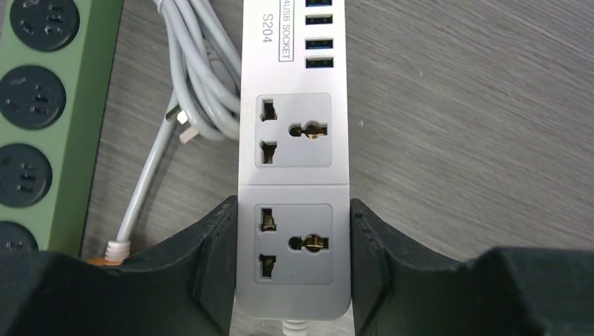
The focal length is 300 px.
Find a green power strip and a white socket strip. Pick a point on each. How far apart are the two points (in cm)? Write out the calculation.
Green power strip: at (35, 119), depth ≈ 17.0 cm
White socket strip: at (294, 129), depth ≈ 13.6 cm
Difference in the image plane ≈ 14.8 cm
Depth difference = 17.0 − 13.6 = 3.4 cm
Straight-line distance = √(difference in the image plane² + depth difference²) = √(14.8² + 3.4²) = 15.2 cm
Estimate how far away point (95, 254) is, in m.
0.202
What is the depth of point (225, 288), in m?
0.115
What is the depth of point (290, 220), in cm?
12.8
